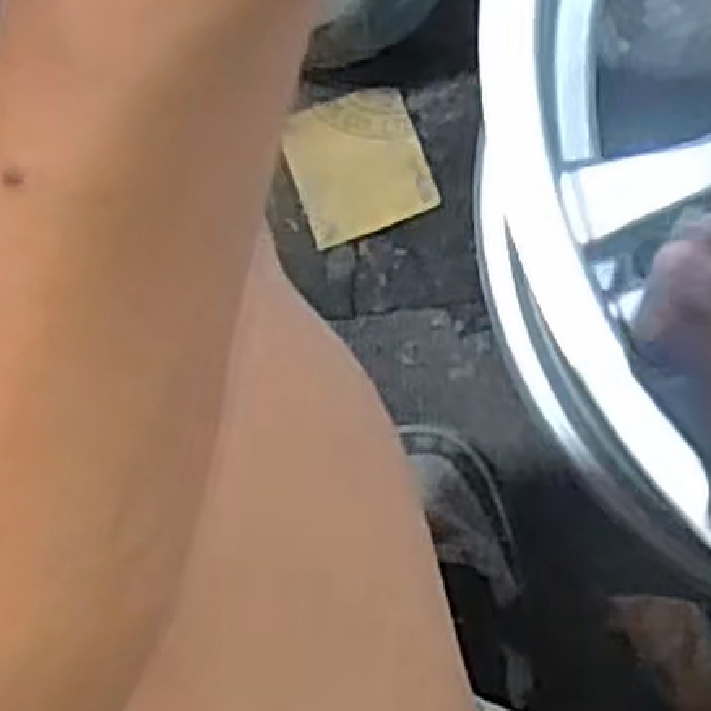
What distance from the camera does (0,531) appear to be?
7.63 inches

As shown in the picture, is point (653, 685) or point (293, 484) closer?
point (293, 484)

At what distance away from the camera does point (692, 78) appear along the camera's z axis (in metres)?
0.63

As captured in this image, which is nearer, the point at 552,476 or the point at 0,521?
the point at 0,521

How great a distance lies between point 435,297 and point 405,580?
36.3 centimetres

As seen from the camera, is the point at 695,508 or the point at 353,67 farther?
the point at 353,67

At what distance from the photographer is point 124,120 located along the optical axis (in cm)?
17.9

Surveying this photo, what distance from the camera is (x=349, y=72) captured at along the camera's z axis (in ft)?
2.13

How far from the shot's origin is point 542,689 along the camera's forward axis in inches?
24.55

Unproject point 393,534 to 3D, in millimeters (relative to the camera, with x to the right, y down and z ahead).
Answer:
(9, 42, 297)

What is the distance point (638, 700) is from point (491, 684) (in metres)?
0.09

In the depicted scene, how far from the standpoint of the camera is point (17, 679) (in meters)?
0.20

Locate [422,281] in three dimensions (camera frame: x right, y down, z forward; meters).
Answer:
(0.035, -0.039, 0.654)

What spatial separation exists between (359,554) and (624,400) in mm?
147

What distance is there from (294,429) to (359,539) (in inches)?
1.38

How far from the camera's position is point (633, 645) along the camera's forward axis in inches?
24.16

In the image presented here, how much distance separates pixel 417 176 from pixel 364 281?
6.2cm

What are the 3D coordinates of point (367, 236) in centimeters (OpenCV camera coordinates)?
(0.6, -6.3, 65.4)

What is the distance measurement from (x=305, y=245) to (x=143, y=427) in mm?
461

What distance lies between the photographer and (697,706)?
0.59m

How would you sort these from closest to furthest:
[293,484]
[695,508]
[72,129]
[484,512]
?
[72,129]
[293,484]
[695,508]
[484,512]

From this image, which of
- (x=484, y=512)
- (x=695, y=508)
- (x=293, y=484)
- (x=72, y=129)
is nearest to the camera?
(x=72, y=129)

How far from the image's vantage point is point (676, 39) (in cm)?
63.9
